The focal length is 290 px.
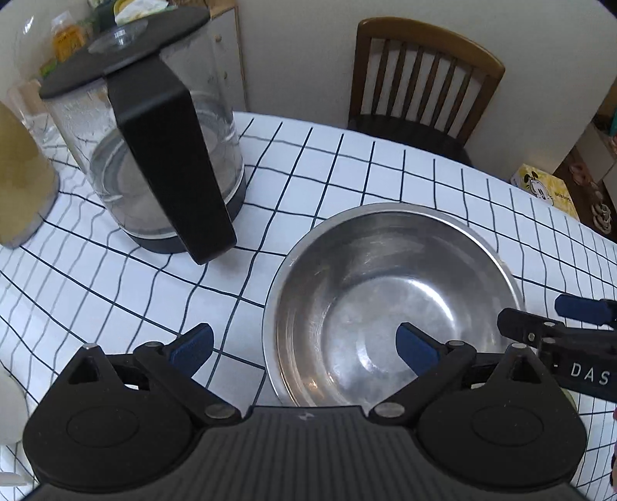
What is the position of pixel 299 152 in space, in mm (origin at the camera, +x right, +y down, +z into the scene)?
(-6, -115, 305)

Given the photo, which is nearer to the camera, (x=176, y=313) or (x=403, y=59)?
(x=176, y=313)

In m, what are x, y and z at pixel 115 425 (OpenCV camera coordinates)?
(-0.042, 0.037, 0.045)

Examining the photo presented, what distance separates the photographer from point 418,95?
0.787 meters

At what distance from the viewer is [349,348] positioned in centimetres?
21.2

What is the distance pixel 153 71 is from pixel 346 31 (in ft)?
2.774

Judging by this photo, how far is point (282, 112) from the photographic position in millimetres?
1020

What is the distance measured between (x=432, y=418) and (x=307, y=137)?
31.9cm

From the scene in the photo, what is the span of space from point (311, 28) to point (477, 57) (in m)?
0.506

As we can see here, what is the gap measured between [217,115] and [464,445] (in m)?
0.220

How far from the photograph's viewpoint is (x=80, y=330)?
204mm

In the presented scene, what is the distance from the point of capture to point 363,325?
0.722ft

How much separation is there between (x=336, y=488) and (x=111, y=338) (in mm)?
244

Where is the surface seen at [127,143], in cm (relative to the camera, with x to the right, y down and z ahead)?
(-7.0, -4.4, 9.1)

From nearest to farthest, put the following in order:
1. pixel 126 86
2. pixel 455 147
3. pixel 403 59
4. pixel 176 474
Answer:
pixel 176 474
pixel 126 86
pixel 403 59
pixel 455 147

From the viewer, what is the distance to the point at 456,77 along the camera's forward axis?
0.680m

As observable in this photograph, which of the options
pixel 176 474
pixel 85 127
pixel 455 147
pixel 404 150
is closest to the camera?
pixel 176 474

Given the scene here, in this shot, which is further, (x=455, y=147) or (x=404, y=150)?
(x=455, y=147)

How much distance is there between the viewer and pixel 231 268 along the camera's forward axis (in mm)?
239

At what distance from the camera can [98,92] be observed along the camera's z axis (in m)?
0.104

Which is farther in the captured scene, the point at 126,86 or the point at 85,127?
the point at 85,127

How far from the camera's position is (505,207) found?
285mm

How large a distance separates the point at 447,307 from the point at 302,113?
0.984m
